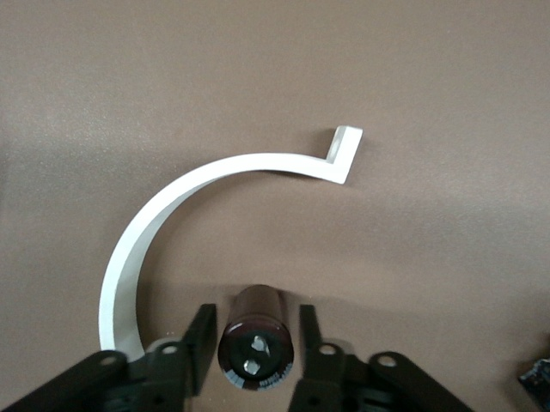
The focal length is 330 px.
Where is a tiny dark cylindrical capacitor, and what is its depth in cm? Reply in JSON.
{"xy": [254, 351], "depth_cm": 12.7}
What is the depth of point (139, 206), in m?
0.166
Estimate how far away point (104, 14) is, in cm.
15.9
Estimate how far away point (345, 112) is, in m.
0.162
